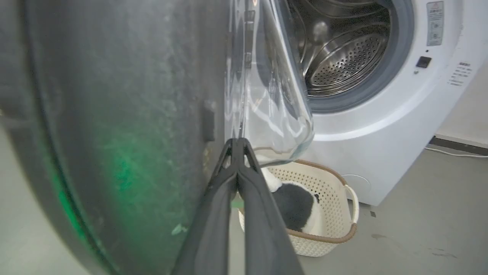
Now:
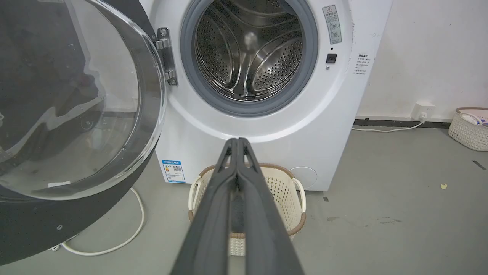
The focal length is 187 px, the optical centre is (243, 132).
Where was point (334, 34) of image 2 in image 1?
[434, 35]
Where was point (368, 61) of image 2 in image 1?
[469, 71]
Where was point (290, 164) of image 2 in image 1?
[343, 169]
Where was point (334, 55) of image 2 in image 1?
[428, 58]
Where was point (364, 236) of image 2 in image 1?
[411, 264]
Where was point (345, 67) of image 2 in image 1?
[439, 74]
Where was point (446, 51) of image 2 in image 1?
out of view
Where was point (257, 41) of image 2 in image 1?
[327, 32]
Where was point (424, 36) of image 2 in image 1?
out of view
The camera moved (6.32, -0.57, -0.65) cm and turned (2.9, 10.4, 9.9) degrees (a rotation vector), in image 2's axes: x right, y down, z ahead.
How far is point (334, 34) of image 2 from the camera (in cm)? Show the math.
Match in image 1: (434, 35)
Lens distortion: too large to triangulate
Estimated depth ~ 42.3 cm
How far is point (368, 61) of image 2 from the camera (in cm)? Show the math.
Match in image 1: (469, 71)
Lens distortion: too large to triangulate
Estimated depth ~ 42.8 cm
